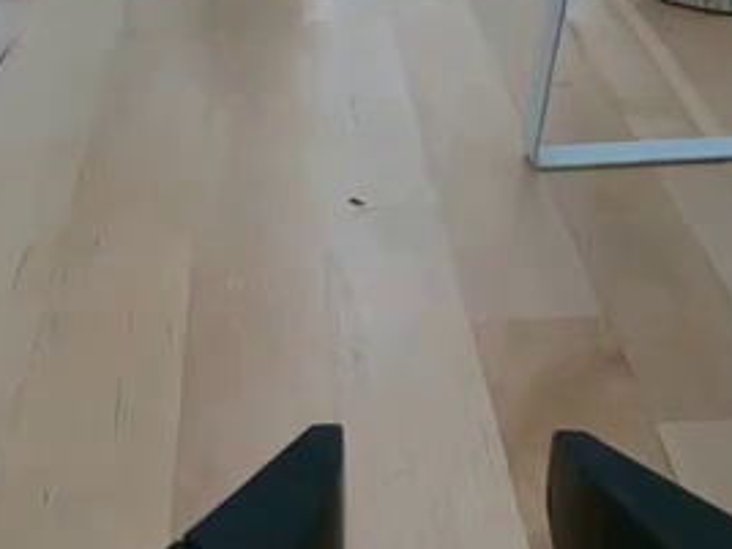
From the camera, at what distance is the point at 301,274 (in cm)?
30.9

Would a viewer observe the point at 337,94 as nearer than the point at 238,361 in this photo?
No

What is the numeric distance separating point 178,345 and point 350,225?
3.33 inches

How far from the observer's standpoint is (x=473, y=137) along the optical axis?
0.385m

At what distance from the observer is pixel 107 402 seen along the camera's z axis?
0.850 ft

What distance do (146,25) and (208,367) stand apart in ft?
0.822

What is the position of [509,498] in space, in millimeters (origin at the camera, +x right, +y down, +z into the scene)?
(39, 61, 238)

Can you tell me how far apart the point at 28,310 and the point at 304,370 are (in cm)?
9.4

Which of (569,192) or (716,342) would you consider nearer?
(716,342)

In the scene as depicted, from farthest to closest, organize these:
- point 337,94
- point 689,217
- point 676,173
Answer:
point 337,94 → point 676,173 → point 689,217

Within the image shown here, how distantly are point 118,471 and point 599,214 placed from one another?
0.203 metres

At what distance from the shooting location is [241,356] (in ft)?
0.907

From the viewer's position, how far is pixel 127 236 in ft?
1.057

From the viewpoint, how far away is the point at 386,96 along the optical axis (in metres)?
0.410

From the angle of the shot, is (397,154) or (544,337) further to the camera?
(397,154)

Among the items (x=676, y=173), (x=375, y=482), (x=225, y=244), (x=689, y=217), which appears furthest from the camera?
(x=676, y=173)

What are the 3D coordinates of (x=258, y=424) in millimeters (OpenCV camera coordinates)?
(-31, 43, 256)

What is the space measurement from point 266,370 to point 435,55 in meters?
0.229

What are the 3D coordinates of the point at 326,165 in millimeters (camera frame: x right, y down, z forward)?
(-16, -44, 363)

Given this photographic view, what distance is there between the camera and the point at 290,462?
0.308 ft

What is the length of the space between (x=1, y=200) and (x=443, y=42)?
0.757 ft

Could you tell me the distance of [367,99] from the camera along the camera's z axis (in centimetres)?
40.7

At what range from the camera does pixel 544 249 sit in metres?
0.326
